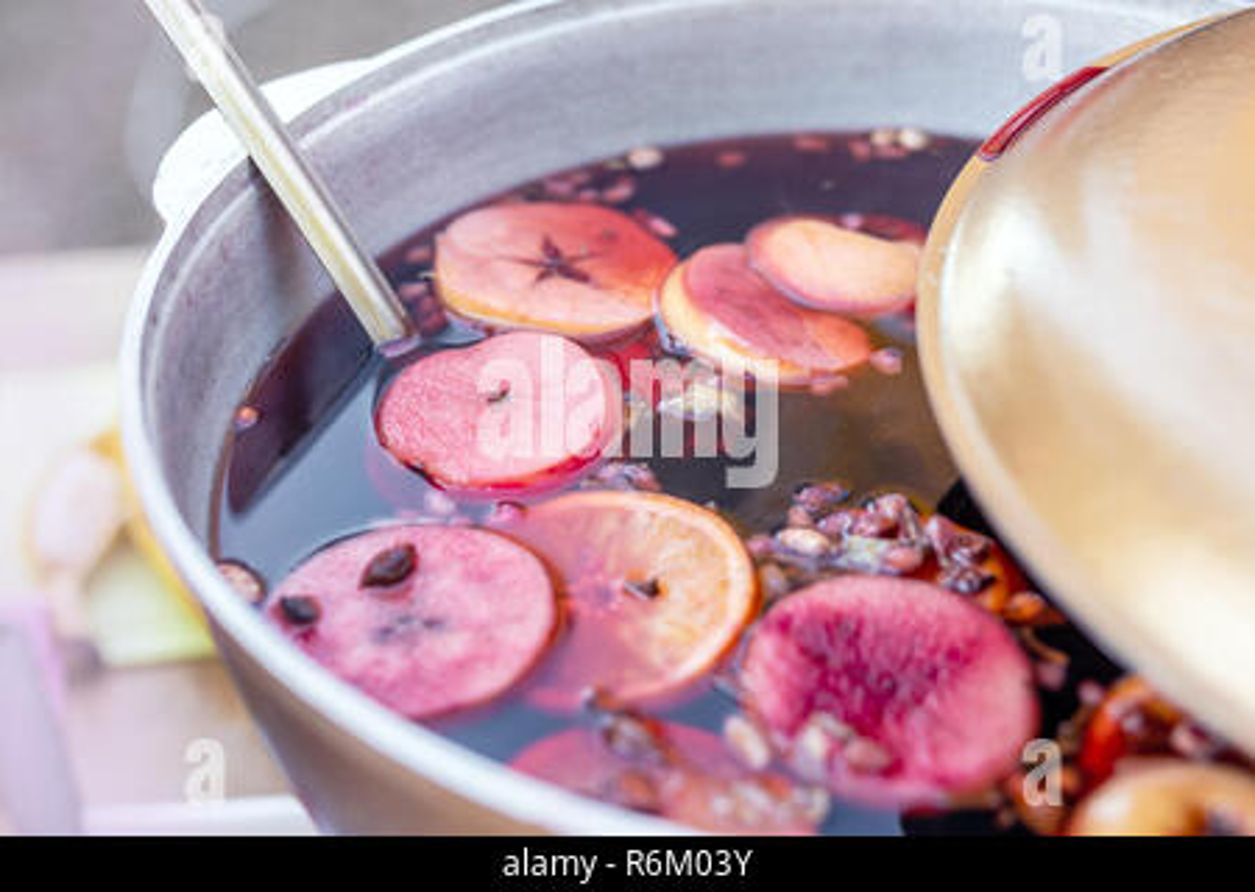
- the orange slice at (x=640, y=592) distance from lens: 0.525 meters
